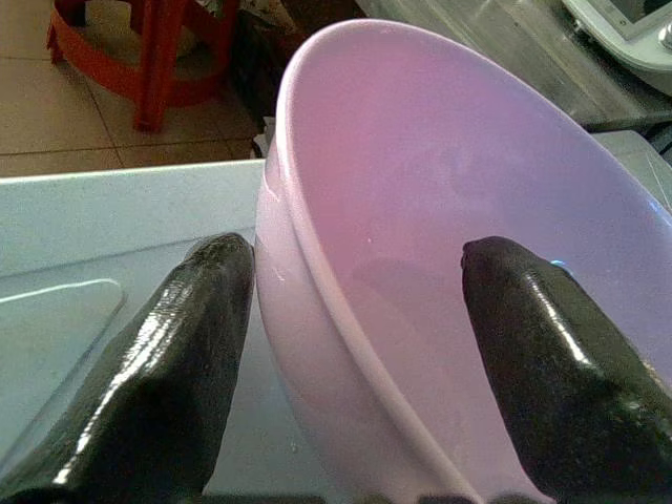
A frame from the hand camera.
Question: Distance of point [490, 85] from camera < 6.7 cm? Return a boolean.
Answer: false

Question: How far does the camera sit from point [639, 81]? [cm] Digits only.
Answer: 44.0

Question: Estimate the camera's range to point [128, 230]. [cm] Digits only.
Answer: 10.3

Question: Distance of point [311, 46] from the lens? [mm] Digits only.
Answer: 89

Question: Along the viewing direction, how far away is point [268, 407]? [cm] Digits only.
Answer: 8.5

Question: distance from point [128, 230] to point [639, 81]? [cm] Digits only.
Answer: 52.7

